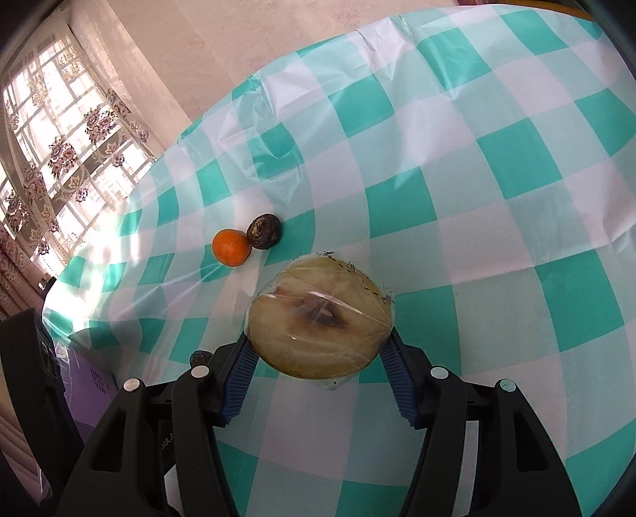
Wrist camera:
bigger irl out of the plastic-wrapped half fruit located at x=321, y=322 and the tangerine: the plastic-wrapped half fruit
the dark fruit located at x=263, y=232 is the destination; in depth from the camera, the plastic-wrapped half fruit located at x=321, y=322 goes farther
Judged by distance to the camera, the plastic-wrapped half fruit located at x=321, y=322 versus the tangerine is closer.
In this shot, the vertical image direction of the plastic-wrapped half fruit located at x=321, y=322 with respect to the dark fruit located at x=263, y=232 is down.
